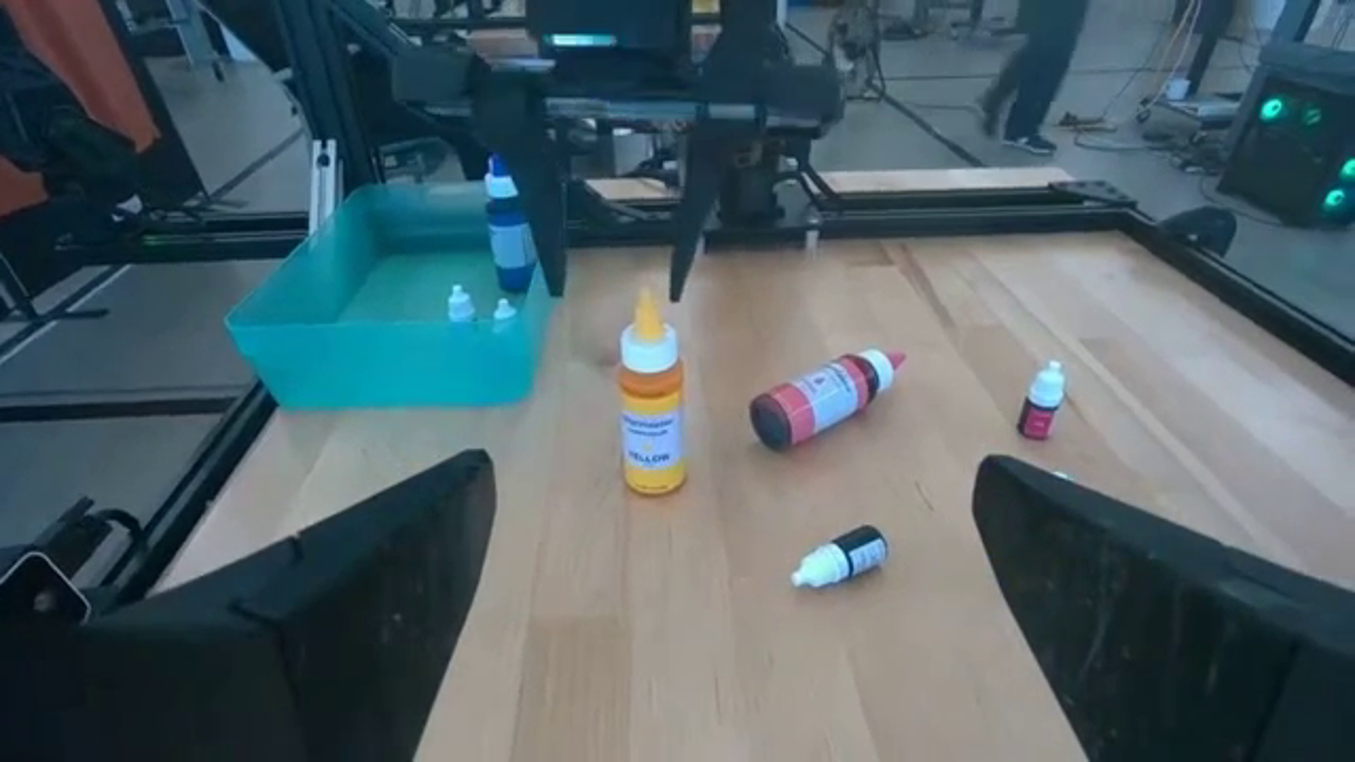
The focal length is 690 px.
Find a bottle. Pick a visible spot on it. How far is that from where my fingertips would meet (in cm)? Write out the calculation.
Where the fingertips would meet: at (739, 492), depth ≈ 10.9 cm
Bottle: at (811, 403), depth ≈ 39.8 cm
Forward = object depth − fingertip depth = 39.8 − 10.9 = 28.9 cm
Right of the fingertips ≈ 7.0 cm
Down from the fingertips ≈ -0.2 cm
Total distance = √(forward² + right² + down²) = √(28.9² + 7.0² + (-0.2)²) = 29.7 cm
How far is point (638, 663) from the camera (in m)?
0.29
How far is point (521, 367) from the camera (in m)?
0.44
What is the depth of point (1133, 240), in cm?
64.9
